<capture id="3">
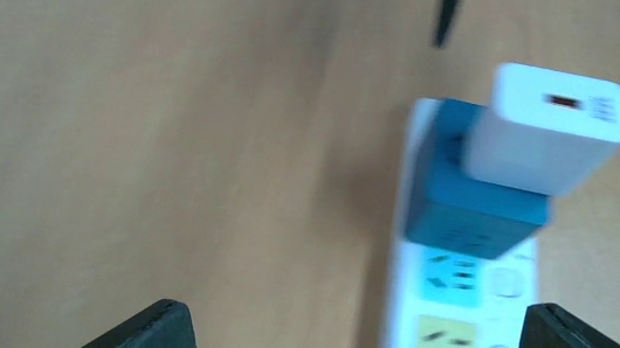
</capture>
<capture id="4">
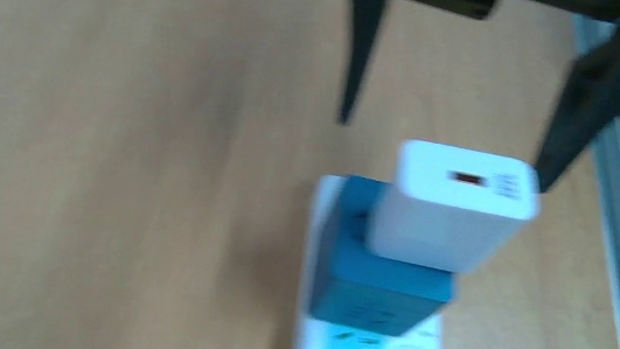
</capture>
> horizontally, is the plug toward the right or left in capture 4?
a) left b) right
b)
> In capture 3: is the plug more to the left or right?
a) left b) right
b)
